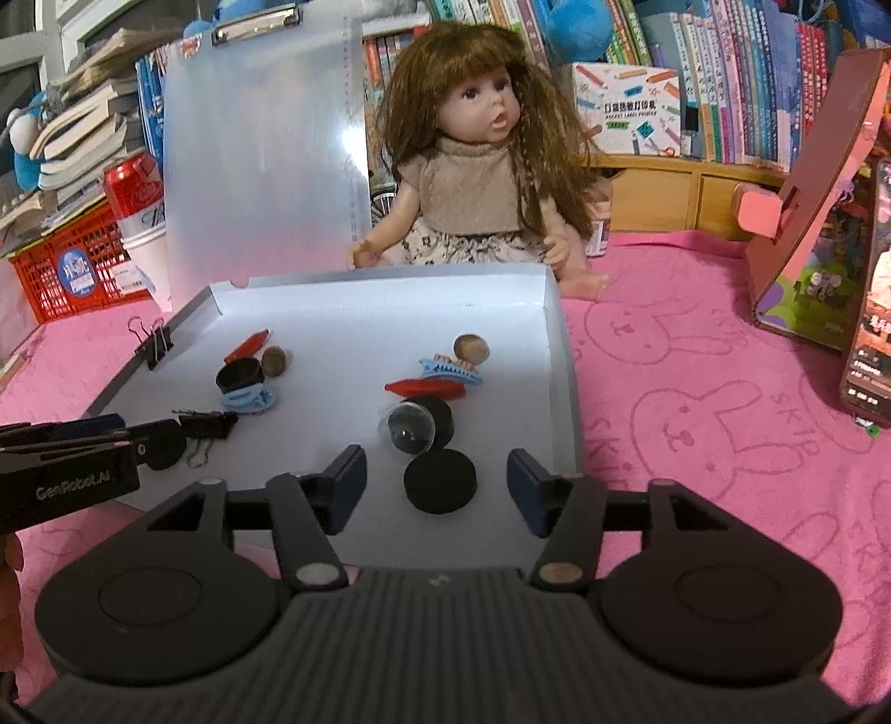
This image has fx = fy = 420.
Which sits closer to the frame's right border: the black disc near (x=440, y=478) or the black binder clip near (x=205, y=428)? The black disc.
Put a dot at the midpoint of the black binder clip and the black disc: is the black disc to the dot's right or left? Right.
